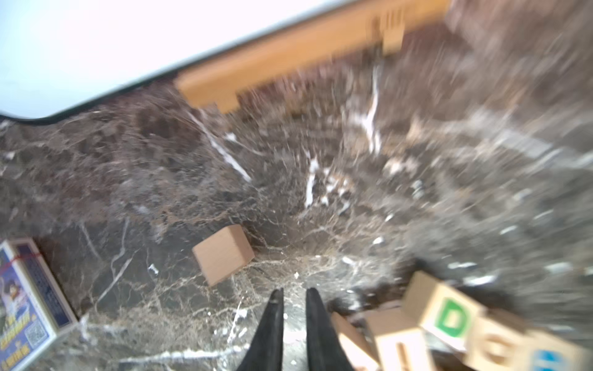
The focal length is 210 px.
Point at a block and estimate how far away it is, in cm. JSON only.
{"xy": [223, 253], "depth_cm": 14.8}
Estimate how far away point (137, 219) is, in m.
0.19
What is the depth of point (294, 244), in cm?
17.3
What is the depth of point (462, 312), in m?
0.13
